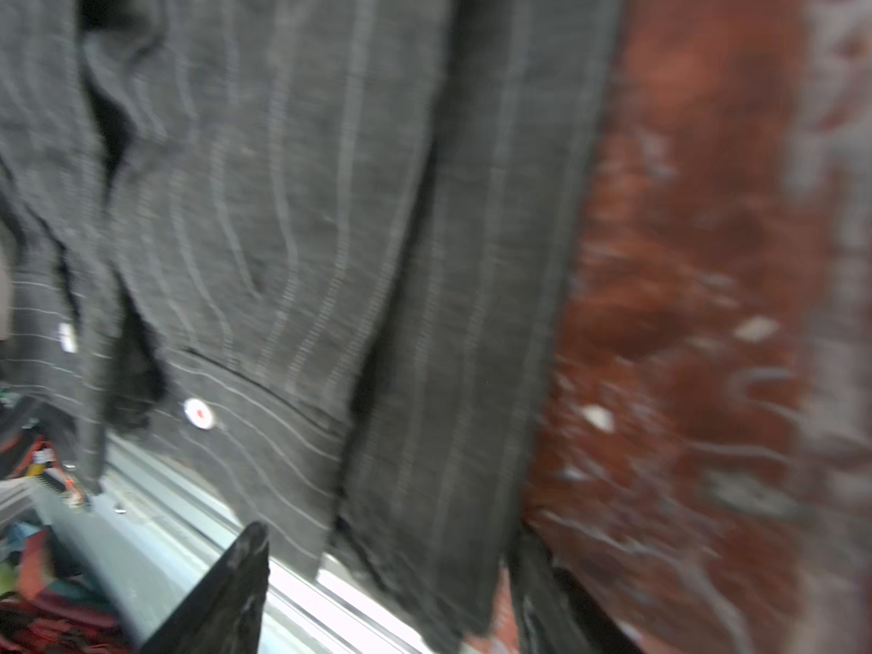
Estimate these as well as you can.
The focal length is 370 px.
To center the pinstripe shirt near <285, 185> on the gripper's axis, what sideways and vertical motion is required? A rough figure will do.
It's 1 inch to the left and 3 inches up in the gripper's frame.

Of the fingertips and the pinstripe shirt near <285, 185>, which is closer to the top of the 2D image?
The pinstripe shirt near <285, 185> is nearer the top of the 2D image than the fingertips.

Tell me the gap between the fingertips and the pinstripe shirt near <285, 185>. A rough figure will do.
Around 3 inches to the pinstripe shirt near <285, 185>.

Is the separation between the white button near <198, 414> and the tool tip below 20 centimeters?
Yes

